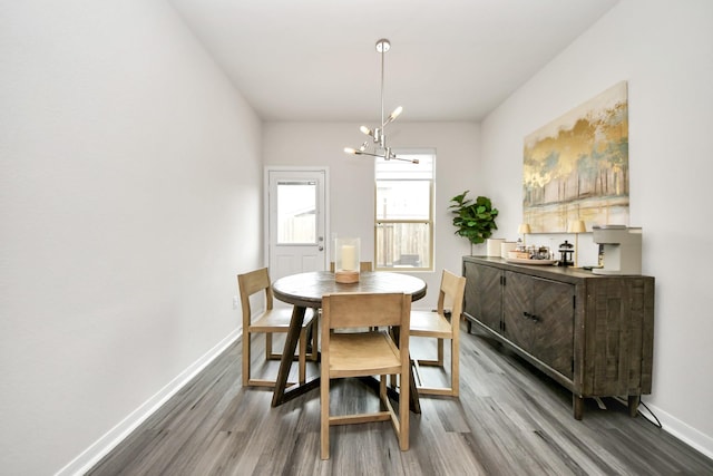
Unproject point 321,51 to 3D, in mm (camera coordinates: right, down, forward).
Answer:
(-313, -1661, 2682)

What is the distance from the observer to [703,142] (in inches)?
62.9

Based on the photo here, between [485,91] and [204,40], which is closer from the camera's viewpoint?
[204,40]

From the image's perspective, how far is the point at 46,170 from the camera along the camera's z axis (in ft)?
4.15

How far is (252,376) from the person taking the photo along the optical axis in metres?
2.38

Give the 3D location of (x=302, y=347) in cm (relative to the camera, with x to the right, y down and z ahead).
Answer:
(-38, 77, 211)

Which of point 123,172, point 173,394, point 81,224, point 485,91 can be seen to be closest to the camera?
point 81,224

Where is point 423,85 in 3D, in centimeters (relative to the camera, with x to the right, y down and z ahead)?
(74, -167, 328)

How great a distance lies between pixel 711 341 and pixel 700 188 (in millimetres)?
804

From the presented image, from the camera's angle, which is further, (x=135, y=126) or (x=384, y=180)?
(x=384, y=180)

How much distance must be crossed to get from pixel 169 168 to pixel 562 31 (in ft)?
10.5

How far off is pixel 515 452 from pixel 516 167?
2.87 metres

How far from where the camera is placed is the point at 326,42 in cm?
255

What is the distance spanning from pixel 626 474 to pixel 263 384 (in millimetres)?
2099

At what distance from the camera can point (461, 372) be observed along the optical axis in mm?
2455

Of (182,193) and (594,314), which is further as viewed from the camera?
(182,193)

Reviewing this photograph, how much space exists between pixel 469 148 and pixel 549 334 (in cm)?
305

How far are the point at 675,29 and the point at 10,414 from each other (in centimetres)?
369

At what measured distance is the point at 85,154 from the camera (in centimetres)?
145

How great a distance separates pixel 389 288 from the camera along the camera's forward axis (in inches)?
78.2

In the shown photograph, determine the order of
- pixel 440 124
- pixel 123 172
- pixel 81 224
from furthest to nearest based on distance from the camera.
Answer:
pixel 440 124 → pixel 123 172 → pixel 81 224

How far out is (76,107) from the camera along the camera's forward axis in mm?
1403

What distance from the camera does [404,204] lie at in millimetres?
4449
